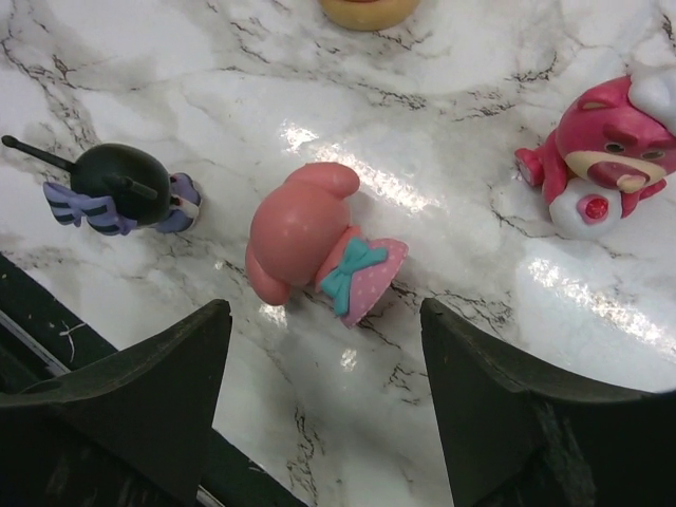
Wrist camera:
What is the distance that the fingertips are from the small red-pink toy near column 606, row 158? The small red-pink toy near column 606, row 158 is 4.0 inches away.
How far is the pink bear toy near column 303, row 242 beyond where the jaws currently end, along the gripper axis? Estimated 0.7 inches.
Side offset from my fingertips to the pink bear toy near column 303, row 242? Approximately 0.3 inches to the left.
